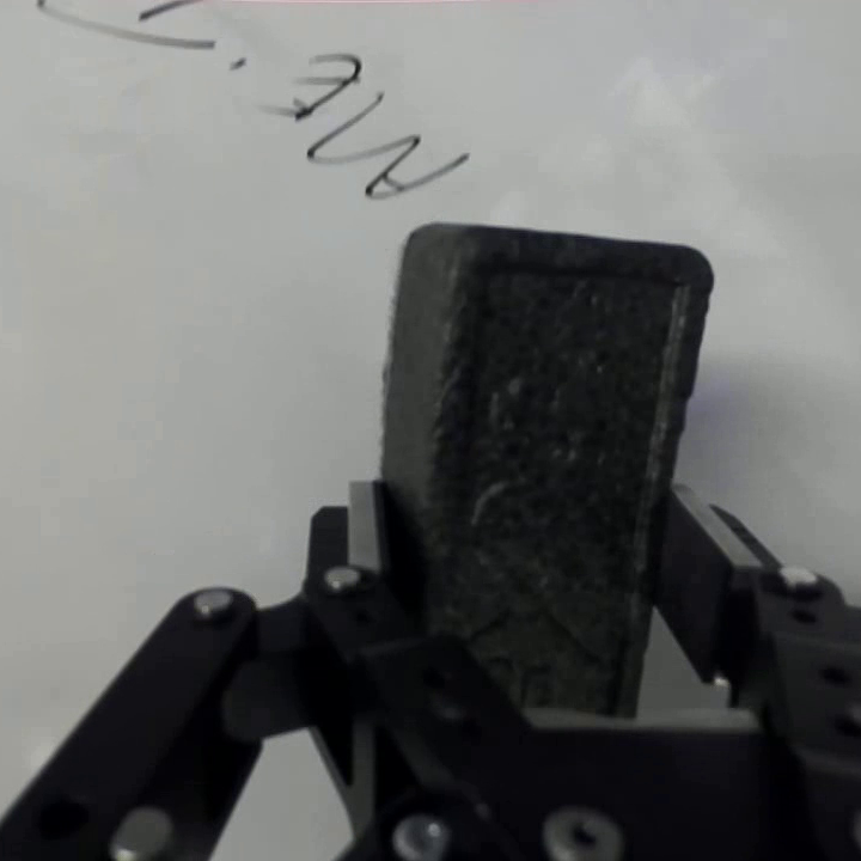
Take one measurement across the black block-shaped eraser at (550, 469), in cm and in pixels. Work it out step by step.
True span: about 5.0 cm
Edges: (383, 445), (667, 486)
Span in pixels = sqrt((667 - 383)^2 + (486 - 445)^2) = 287 px
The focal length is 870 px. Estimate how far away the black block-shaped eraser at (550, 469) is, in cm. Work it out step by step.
Distance from the camera = focal length * true span / span in pixels = 870 * 5.0 / 287 = 15.2 cm
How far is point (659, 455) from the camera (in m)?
0.147
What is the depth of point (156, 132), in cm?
22.0
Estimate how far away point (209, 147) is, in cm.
22.4
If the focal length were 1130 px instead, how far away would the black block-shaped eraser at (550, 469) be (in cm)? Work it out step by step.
Distance from the camera = focal length * true span / span in pixels = 1130 * 5.0 / 287 = 19.7 cm
